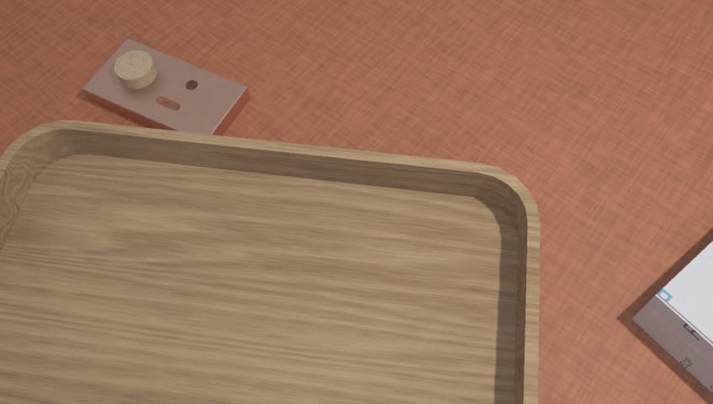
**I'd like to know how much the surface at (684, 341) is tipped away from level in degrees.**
90 deg

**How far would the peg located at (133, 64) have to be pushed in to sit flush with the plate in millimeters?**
9 millimetres

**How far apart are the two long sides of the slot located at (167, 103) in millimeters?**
6 millimetres

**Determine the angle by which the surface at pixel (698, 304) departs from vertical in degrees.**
90 deg

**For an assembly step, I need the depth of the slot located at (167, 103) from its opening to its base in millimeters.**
5 millimetres

